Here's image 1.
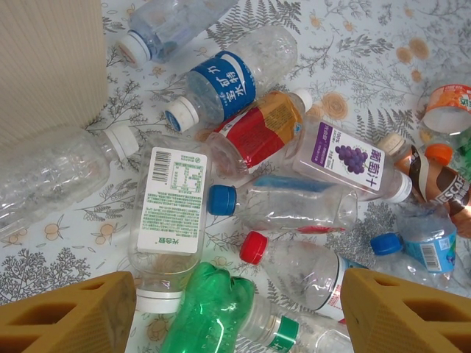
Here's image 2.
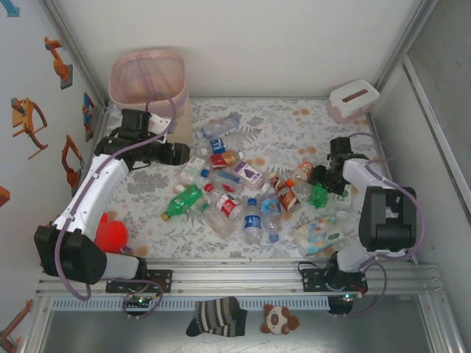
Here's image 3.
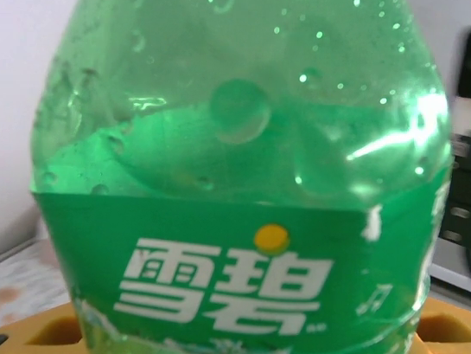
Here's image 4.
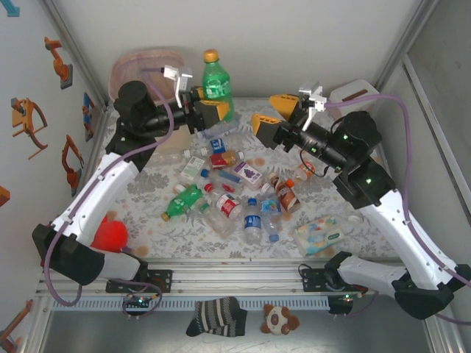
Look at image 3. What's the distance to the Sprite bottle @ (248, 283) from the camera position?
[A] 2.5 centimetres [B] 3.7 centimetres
[B] 3.7 centimetres
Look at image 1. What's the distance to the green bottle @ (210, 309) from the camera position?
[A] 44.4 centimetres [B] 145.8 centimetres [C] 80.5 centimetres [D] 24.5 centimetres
[D] 24.5 centimetres
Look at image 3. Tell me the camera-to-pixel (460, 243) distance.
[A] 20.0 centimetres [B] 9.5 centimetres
[A] 20.0 centimetres
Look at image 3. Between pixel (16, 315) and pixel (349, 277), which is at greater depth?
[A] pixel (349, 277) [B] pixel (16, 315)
[B] pixel (16, 315)
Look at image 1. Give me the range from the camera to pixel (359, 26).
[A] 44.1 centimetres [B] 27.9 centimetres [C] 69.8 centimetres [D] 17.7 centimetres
[A] 44.1 centimetres
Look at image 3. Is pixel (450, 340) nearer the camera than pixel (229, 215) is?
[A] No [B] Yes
[A] No
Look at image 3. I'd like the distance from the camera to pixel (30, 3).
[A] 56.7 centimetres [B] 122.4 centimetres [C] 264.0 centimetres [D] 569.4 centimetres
[A] 56.7 centimetres
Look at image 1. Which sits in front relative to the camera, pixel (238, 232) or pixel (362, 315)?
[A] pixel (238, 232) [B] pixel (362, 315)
[B] pixel (362, 315)
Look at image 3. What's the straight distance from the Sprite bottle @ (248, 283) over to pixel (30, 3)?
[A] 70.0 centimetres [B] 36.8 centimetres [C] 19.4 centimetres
[A] 70.0 centimetres
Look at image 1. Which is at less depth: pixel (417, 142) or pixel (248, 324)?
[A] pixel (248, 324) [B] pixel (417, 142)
[A] pixel (248, 324)
